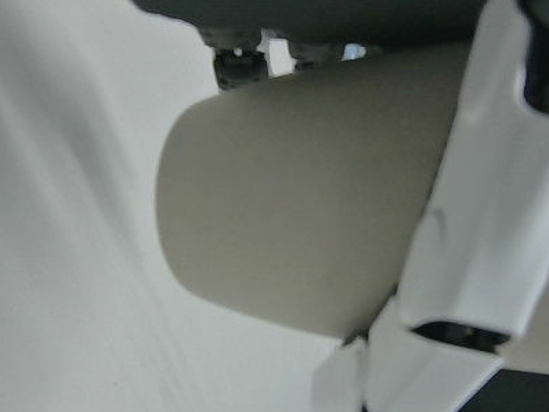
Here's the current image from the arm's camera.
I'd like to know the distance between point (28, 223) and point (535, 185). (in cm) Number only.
22.1
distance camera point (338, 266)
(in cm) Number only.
11.5
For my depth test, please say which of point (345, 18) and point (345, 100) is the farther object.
point (345, 100)
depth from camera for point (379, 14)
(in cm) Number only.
9.3
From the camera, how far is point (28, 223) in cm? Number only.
25.4
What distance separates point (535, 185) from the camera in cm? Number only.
7.2
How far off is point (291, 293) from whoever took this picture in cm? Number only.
12.4
